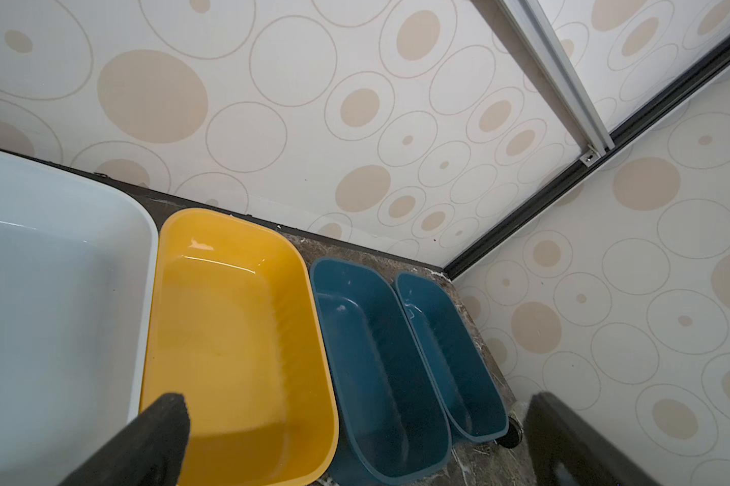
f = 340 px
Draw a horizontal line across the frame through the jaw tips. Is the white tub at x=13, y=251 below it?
No.
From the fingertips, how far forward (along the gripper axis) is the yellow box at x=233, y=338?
8.1 in.
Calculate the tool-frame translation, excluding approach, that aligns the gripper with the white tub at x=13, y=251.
10.9 in to the left / 2.3 in down.
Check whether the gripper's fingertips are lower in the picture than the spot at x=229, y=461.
No.
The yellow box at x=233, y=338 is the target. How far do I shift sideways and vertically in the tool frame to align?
5.0 in to the left / 7.1 in down.
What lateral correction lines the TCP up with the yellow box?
5.0 in to the left.
